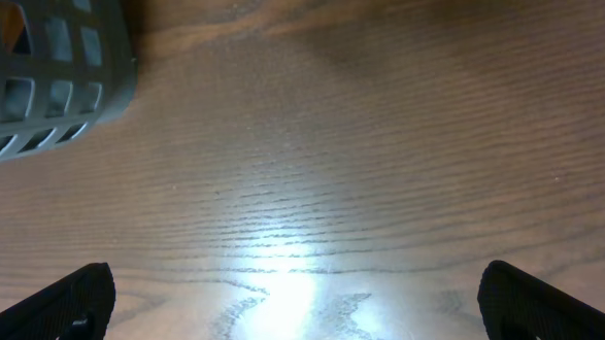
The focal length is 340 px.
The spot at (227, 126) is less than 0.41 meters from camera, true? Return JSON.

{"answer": true}

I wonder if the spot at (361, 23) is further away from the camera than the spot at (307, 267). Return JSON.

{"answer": false}

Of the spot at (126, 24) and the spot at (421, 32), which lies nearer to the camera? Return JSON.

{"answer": "spot at (421, 32)"}

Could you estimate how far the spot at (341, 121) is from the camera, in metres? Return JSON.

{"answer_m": 0.214}

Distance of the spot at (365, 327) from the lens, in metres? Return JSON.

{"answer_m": 0.239}

